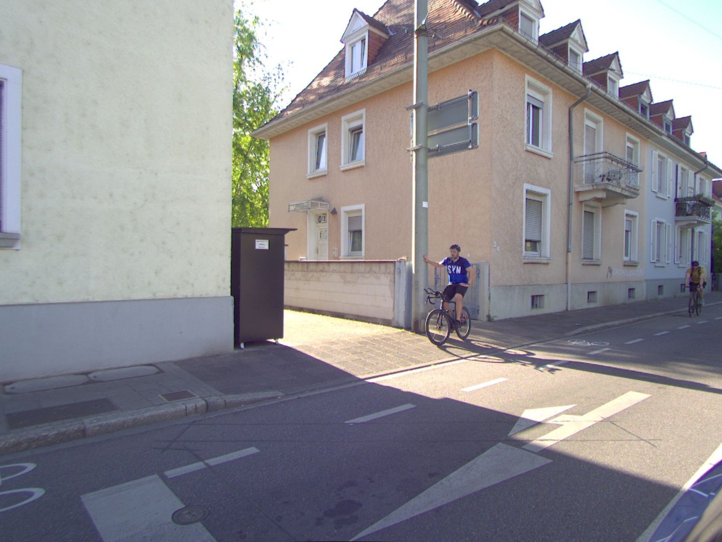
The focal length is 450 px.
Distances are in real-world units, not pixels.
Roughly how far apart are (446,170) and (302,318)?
6.12 metres

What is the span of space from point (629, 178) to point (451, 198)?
297 inches

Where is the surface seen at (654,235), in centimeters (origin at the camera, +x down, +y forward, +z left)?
(-161, 2140, -1361)

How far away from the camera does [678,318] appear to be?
14137 mm

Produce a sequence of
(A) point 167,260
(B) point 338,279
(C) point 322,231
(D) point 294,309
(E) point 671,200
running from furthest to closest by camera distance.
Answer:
(E) point 671,200 → (C) point 322,231 → (D) point 294,309 → (B) point 338,279 → (A) point 167,260

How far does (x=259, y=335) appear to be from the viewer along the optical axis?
297 inches

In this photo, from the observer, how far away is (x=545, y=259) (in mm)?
14112

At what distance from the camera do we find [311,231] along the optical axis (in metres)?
18.5

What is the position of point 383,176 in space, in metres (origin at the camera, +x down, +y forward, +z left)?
(-3.09, 15.23, -0.74)

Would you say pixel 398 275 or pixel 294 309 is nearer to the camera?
pixel 398 275

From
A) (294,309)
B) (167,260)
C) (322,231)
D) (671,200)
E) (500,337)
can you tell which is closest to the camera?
(167,260)

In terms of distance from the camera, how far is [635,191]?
1668 centimetres

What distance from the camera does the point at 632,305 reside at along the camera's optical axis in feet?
56.2

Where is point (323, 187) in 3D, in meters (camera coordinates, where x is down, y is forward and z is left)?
(-3.20, 17.72, 1.50)

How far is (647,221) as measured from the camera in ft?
67.8

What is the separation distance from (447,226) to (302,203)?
20.5 feet

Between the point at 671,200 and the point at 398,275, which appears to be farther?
the point at 671,200

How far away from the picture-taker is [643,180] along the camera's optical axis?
20.3 metres

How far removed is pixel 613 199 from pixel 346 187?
10.00 m

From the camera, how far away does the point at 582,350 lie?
855 cm

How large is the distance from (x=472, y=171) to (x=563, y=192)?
4299 mm

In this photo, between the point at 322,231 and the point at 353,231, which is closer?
the point at 353,231

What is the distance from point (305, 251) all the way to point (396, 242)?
17.2 feet
